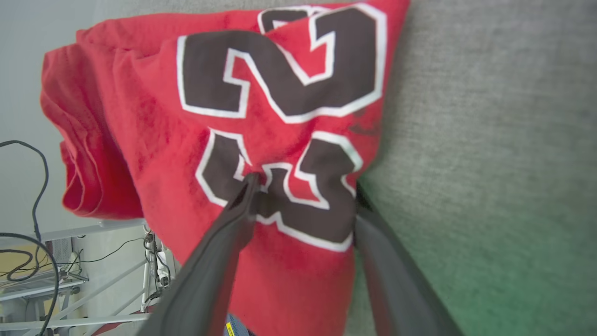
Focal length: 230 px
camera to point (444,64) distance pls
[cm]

6.3 cm

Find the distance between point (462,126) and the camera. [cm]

6.2 cm

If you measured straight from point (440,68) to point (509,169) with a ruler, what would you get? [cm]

3.3 cm

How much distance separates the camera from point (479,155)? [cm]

6.0 cm

